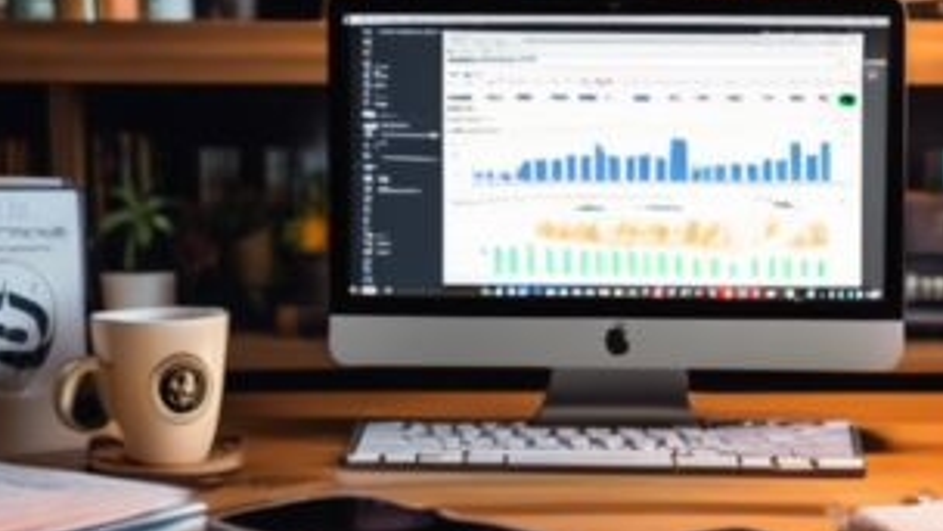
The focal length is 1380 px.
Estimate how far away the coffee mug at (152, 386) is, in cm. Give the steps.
Edge pixels: (57, 386), (223, 386)
Actual size ≈ 13.3 cm
Apparent size = 223 − 57 = 166 px
Depth = focal length × actual size ÷ apparent size = 1380 × 13.3 ÷ 166 = 110.6 cm
